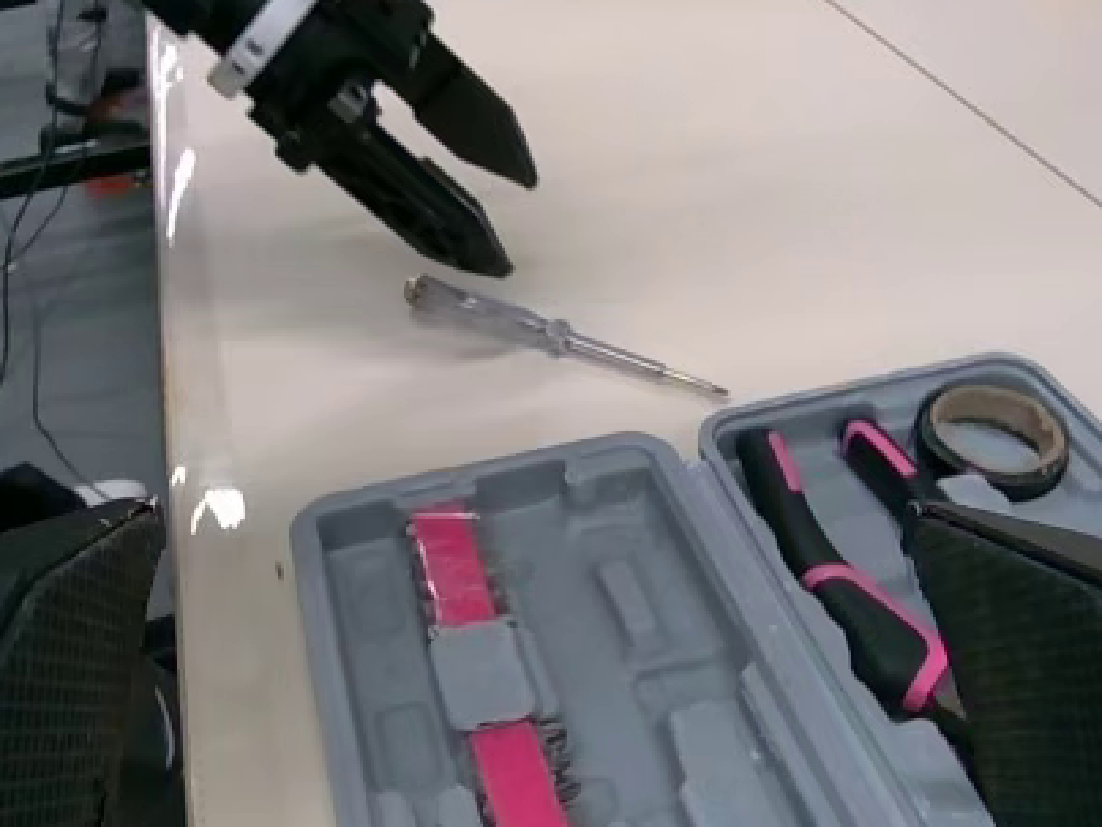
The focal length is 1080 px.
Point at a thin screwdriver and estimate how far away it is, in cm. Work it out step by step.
Location: (435, 298)
Edges: (404, 289), (728, 397)
Apparent size = √((728 − 404)² + (397 − 289)²) = 342 px
Physical size ≈ 12.8 cm
Depth = focal length × physical size / apparent size = 1080 × 12.8 / 342 = 40.4 cm
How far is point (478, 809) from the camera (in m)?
0.253
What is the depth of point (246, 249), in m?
0.466
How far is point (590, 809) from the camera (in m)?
0.255
